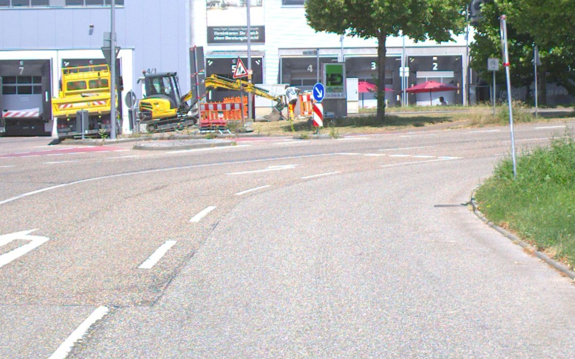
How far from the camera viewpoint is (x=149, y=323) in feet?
38.0

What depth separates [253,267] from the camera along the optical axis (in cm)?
1552

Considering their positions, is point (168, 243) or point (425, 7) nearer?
point (168, 243)

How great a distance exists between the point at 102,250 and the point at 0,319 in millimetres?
5371

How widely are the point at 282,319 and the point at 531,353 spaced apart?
85.0 inches

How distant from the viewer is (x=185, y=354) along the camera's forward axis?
1020 cm

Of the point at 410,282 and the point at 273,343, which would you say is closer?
the point at 273,343

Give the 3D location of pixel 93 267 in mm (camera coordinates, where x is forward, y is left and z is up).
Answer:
(15316, 1759, -790)

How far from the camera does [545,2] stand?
6335cm

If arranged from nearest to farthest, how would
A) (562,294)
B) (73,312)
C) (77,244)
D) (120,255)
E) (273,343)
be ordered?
1. (273,343)
2. (73,312)
3. (562,294)
4. (120,255)
5. (77,244)

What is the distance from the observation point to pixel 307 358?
32.7 ft

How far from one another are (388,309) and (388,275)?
2432 mm

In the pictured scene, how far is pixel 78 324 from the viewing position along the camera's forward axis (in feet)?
37.5

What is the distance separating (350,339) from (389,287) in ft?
10.0

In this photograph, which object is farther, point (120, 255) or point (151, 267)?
point (120, 255)

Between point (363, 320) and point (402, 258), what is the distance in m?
4.75

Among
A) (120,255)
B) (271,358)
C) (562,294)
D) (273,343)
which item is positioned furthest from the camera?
(120,255)

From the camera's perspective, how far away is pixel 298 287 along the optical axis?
13809 millimetres

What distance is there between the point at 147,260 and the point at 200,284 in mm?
1953

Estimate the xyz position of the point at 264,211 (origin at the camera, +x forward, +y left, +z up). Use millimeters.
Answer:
(23076, 307, -441)

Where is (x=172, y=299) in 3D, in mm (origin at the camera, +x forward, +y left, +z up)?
(12921, 883, -918)

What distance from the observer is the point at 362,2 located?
6187 cm

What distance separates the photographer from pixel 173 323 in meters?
11.5
